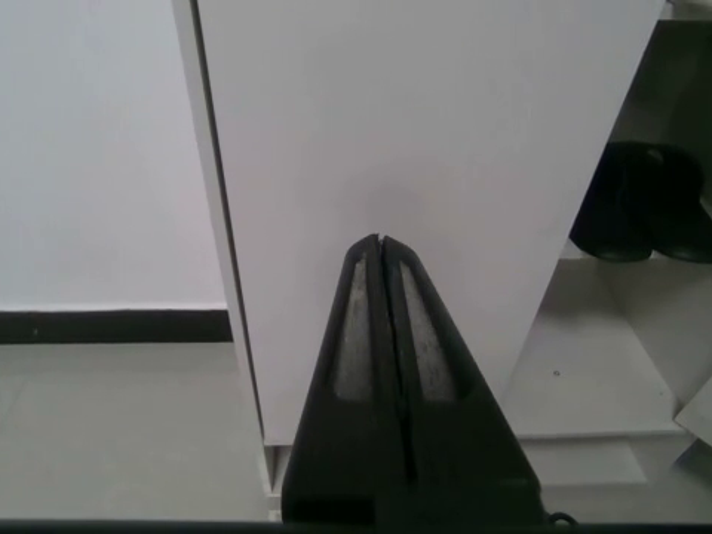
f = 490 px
Find the distance between the spot at pixel 33,470 and the camera. 61 cm from the camera.
Tell me which of the spot at pixel 199,166 and the spot at pixel 119,307 sits nearer to the lens. Closer: the spot at pixel 199,166
Which is nearest the camera out of the spot at pixel 651,410 and the spot at pixel 605,33? Closer: the spot at pixel 605,33
From where this photo was taken, how far away is the spot at pixel 187,190? Around 60 cm.
At what distance from the camera does the spot at pixel 312,221 appear? Depth: 31 cm.
